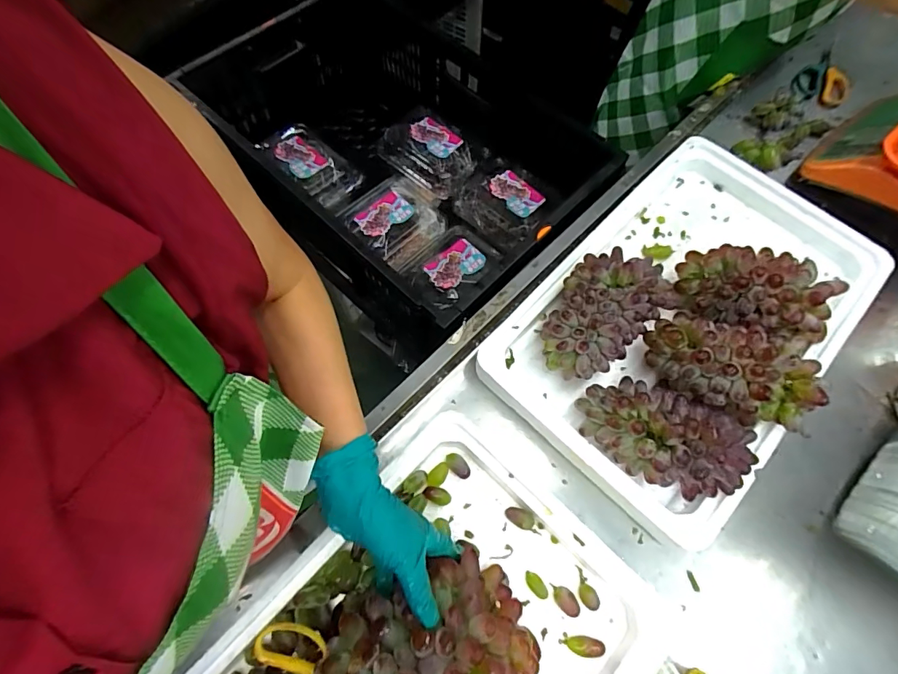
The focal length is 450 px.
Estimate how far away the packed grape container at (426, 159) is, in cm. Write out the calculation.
Endpoints: (389, 126), (468, 179)
True size ≈ 17.8 cm
Apparent size = sqrt((468 - 389)^2 + (179 - 126)^2) = 95 px
Distance from the camera = focal length * true size / apparent size = 450 * 17.8 / 95 = 84.3 cm
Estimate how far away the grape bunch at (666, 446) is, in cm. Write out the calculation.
Endpoints: (577, 400), (746, 474)
True size ≈ 18.9 cm
Apparent size = sqrt((746 - 577)^2 + (474 - 400)^2) = 184 px
Distance from the camera = focal length * true size / apparent size = 450 * 18.9 / 184 = 46.2 cm
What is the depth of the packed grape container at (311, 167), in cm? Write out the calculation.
Endpoints: (278, 137), (348, 198)
True size ≈ 16.9 cm
Apparent size = sqrt((348 - 278)^2 + (198 - 137)^2) = 93 px
Distance from the camera = focal length * true size / apparent size = 450 * 16.9 / 93 = 81.8 cm
